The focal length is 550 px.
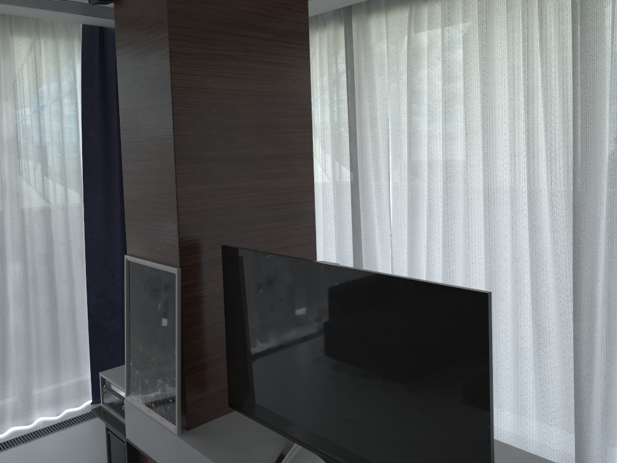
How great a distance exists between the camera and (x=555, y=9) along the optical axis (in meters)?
2.52

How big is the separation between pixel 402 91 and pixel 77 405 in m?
2.96

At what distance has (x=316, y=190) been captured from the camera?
386 cm

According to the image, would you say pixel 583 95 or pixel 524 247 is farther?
pixel 524 247

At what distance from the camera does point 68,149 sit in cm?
364

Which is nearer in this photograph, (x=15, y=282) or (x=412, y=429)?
(x=412, y=429)

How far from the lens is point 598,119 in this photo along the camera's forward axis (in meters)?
2.45

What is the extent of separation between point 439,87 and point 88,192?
2.37 m

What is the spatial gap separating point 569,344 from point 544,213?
0.63m

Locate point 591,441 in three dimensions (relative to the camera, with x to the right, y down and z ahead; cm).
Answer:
(132, 97, 268)

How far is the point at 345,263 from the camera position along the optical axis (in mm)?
3746

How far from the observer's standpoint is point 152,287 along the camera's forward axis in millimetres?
2523

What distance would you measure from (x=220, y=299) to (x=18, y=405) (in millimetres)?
1958

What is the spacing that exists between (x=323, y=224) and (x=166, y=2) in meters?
1.99

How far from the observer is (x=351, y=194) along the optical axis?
3600 millimetres

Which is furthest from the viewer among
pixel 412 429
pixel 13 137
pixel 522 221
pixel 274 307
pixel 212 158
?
pixel 13 137

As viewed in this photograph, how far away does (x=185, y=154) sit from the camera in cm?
231

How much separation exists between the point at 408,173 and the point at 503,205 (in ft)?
1.87

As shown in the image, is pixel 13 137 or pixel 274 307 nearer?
pixel 274 307

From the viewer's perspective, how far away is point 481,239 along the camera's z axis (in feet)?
9.91

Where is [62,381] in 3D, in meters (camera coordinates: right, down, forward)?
(-1.62, 0.98, 3.75)

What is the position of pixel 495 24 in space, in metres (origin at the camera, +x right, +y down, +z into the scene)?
(0.96, -1.06, 2.75)

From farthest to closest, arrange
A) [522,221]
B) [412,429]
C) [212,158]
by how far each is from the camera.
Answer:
[522,221] → [212,158] → [412,429]
